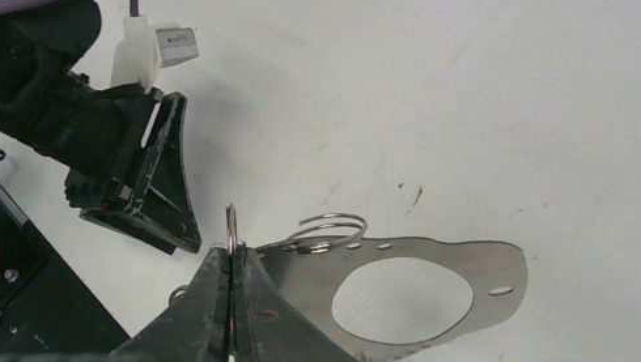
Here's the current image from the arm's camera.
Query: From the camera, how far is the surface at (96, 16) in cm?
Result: ~30.5 centimetres
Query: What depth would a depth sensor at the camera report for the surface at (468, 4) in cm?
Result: ~50.2 centimetres
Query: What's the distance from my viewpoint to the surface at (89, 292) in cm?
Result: ~48.8 centimetres
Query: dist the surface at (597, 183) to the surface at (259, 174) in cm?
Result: ~25.1 centimetres
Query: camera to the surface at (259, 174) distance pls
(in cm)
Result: ~49.2 centimetres
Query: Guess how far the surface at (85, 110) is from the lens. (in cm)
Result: ~34.9 centimetres
